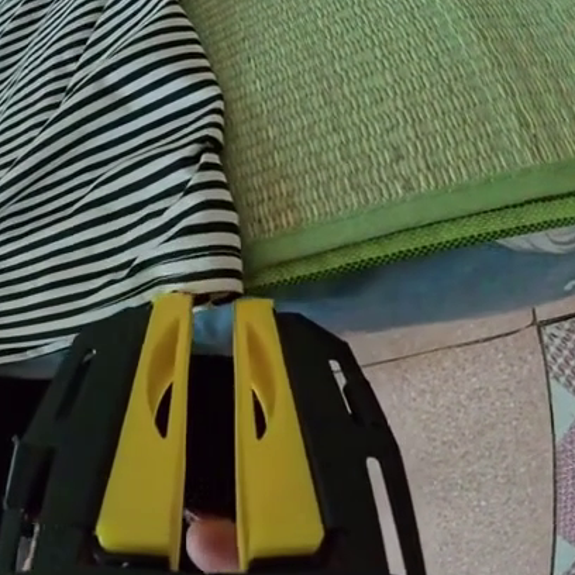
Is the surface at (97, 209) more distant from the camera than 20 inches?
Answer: No
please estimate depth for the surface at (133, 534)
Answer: About 2.1 inches
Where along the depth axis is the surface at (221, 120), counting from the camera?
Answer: About 7.6 inches
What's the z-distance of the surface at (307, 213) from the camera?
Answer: About 7.2 inches
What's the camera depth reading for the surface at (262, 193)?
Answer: About 7.5 inches
